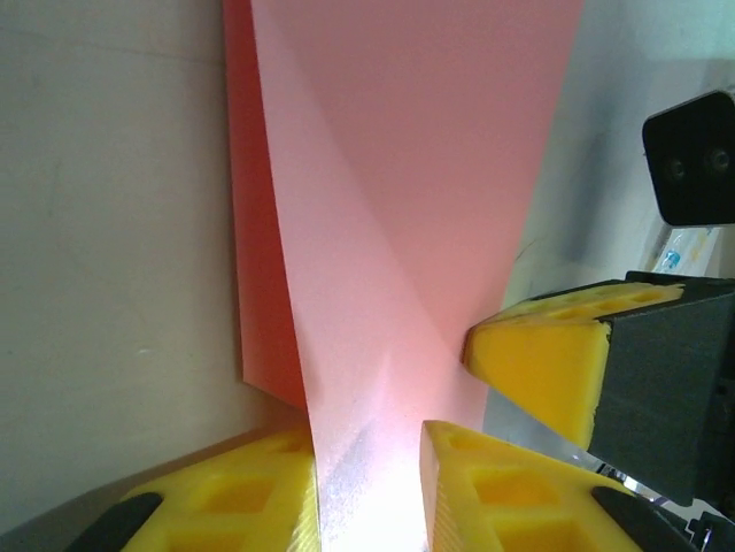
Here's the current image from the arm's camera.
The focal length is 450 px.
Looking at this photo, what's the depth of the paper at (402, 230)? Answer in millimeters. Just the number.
104

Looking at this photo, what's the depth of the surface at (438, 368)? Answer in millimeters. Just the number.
134

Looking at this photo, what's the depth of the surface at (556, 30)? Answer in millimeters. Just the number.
127

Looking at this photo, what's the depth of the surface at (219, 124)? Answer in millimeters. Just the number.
67

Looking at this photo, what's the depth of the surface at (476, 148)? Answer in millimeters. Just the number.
116

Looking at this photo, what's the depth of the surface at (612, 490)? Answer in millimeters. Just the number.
64

